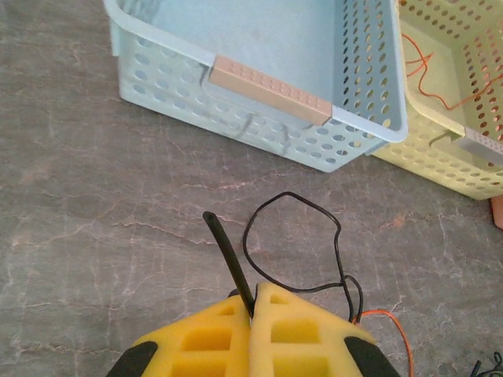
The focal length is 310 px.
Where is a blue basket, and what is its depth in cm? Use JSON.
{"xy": [332, 49], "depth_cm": 35.9}
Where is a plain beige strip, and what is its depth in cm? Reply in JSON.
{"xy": [229, 74], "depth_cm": 17.7}
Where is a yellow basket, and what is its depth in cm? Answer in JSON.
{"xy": [453, 148], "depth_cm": 27.8}
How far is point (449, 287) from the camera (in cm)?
29.5
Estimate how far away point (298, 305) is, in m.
0.073
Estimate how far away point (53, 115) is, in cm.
21.4
